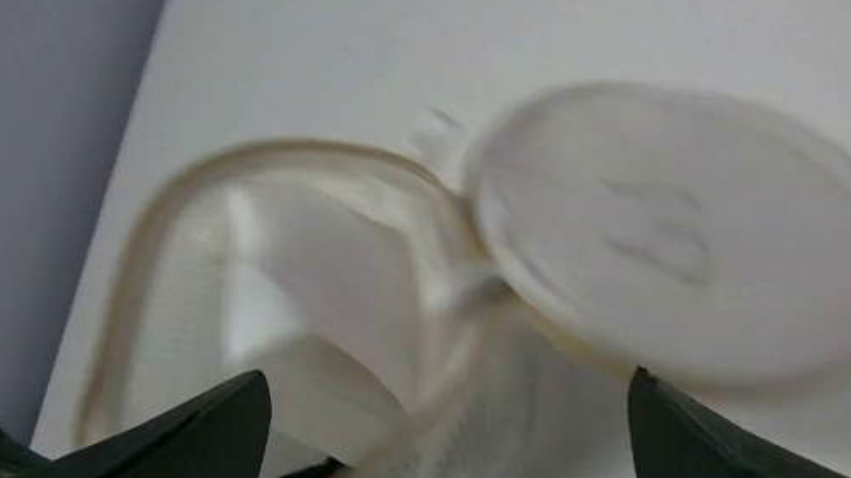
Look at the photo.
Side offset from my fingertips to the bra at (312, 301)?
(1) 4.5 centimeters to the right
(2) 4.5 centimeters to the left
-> (2)
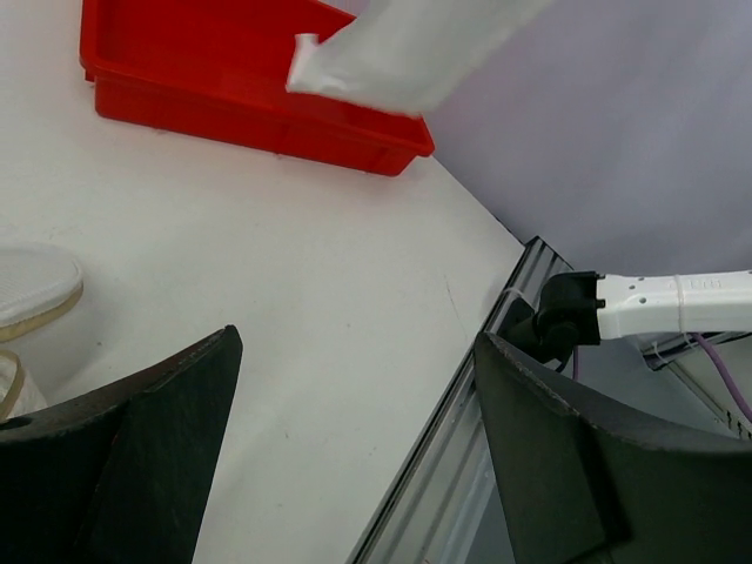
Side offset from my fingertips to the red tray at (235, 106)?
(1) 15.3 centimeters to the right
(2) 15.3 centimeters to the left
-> (2)
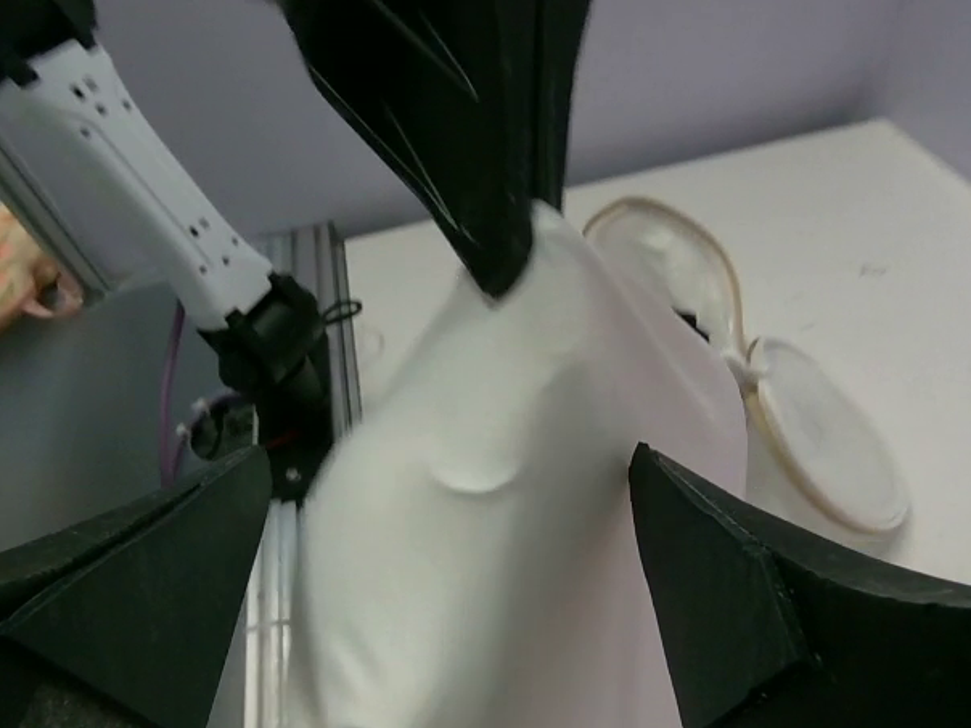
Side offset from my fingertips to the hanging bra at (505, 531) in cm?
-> 1.3 centimeters to the right
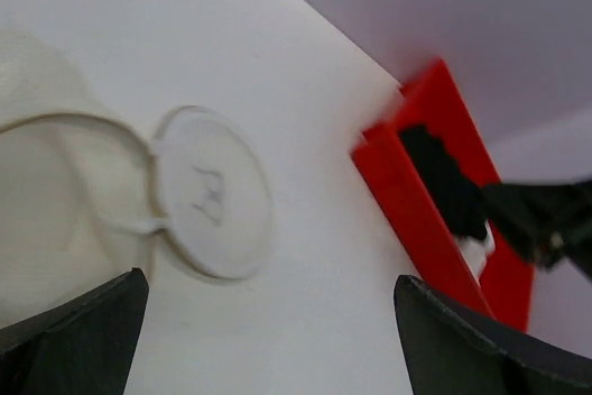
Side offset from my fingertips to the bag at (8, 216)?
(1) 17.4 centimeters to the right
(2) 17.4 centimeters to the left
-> (2)
